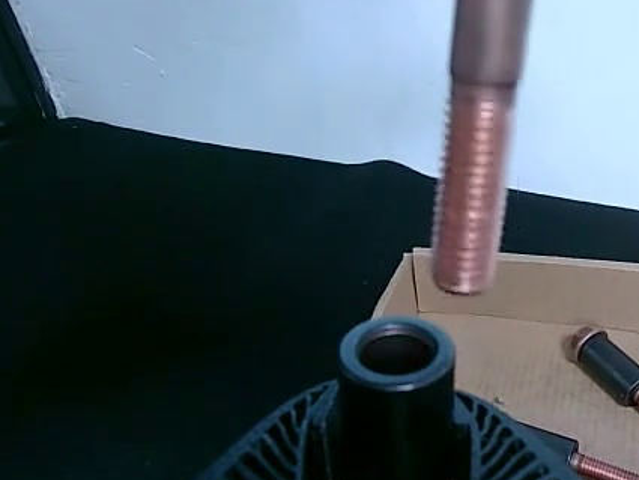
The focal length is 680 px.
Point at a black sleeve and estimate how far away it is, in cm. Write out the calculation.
Position in the image: (396, 440)
Opposite edges: (340, 427), (453, 430)
Apparent span = sqrt((453 - 340)^2 + (430 - 427)^2) = 113 px
True span: about 2.0 cm
Depth = focal length * true span / apparent span = 680 * 2.0 / 113 = 12.0 cm
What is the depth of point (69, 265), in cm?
46.2
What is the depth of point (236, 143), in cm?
56.0
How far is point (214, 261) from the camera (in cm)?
44.7
